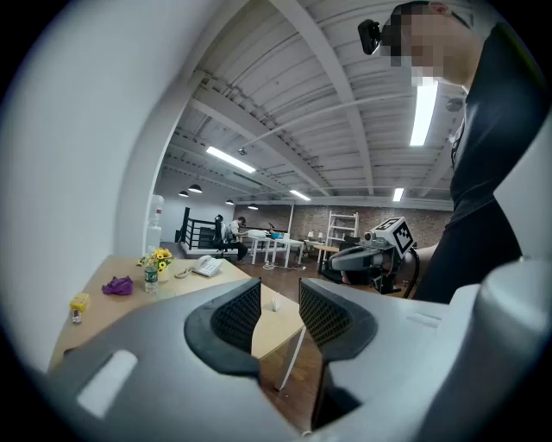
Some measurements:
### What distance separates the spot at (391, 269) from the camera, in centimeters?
19.7

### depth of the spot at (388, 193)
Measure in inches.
148.3

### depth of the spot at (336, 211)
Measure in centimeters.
487.6

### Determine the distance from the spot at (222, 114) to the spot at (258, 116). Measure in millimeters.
684

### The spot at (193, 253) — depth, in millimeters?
3154

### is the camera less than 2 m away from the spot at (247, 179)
No.

